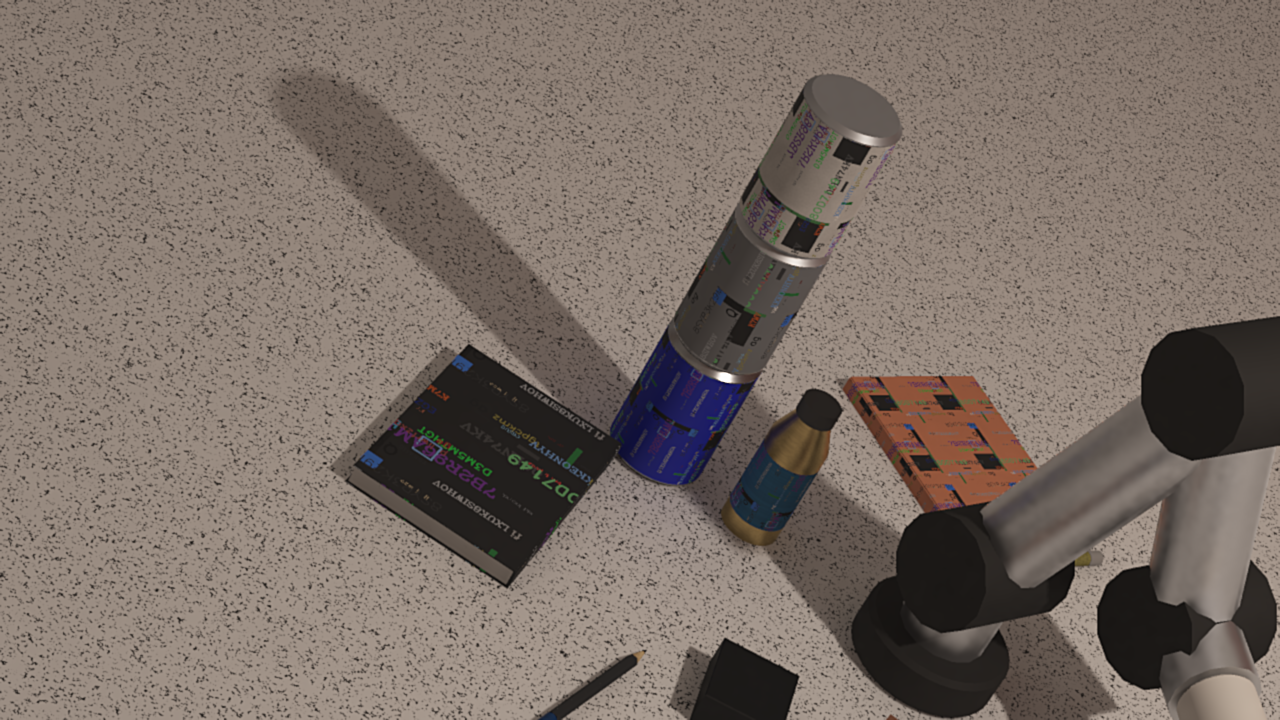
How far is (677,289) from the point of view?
2.836 meters

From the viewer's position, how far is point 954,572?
2.515 meters

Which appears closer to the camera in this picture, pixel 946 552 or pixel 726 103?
pixel 946 552

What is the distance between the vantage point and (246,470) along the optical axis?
2454 mm

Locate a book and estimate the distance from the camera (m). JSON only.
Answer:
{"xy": [941, 437], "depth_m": 2.813}

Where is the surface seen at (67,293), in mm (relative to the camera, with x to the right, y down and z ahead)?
(-390, -45, 2513)

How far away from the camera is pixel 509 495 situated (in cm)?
252.8

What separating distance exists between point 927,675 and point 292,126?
25.53 inches

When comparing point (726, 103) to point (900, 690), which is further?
point (726, 103)

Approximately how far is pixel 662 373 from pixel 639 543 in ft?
0.397

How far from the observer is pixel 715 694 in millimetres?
2445

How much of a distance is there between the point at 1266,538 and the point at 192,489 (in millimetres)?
945

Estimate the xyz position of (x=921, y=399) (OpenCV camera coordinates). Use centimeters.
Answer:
(21.7, 3.0, 284.1)

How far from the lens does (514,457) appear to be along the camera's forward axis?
2.562 m

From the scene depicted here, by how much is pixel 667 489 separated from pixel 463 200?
31.1 centimetres

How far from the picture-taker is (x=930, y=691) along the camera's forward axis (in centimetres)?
255.4

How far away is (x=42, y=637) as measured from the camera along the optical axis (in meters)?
2.252

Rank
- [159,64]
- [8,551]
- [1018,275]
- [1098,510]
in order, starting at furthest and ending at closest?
[1018,275]
[159,64]
[1098,510]
[8,551]
